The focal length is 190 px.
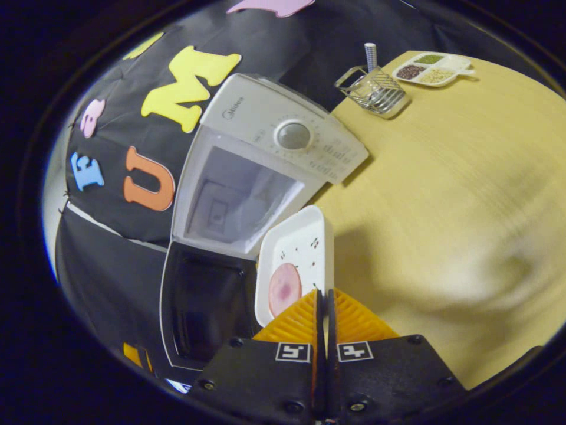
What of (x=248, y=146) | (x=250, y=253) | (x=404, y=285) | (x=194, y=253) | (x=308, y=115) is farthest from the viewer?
(x=250, y=253)

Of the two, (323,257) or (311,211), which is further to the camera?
(311,211)

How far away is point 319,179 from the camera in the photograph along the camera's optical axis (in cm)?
32.9

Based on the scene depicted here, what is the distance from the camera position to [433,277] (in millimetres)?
133

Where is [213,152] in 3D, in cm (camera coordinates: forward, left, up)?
(26.5, 11.1, 10.3)

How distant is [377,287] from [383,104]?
322 mm

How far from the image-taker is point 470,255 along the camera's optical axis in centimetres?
10.6

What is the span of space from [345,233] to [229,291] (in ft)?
0.96

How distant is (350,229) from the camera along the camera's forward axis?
26.4 centimetres

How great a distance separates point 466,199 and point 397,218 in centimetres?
9.2

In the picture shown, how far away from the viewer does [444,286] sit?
0.12 metres

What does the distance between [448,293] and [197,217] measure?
46.1 centimetres

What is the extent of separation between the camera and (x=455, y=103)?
13.8cm

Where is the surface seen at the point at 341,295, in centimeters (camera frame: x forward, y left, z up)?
(12.0, -4.0, -6.8)

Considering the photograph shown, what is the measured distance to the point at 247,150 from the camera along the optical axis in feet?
0.89

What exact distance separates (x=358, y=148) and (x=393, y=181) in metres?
0.07

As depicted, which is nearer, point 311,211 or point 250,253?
point 311,211

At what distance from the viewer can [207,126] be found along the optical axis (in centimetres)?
19.8

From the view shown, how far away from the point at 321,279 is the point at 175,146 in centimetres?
65.6

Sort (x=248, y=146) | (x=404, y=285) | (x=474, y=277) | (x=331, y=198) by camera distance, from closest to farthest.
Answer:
(x=474, y=277), (x=404, y=285), (x=248, y=146), (x=331, y=198)

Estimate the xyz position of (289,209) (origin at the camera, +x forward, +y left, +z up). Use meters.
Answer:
(0.384, -0.012, 0.007)

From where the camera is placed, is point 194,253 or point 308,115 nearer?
point 308,115

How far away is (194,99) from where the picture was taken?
467 mm
